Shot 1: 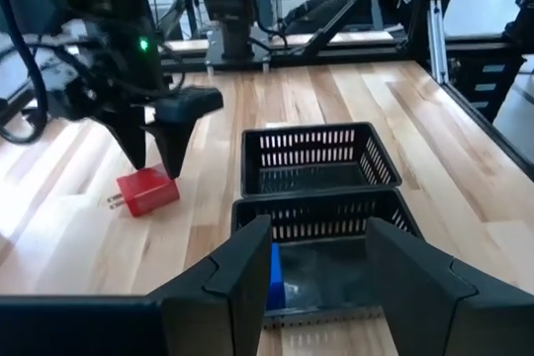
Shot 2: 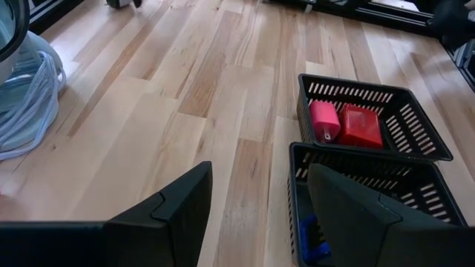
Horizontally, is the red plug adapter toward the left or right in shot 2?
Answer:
right
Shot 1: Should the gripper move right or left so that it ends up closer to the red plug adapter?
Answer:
left
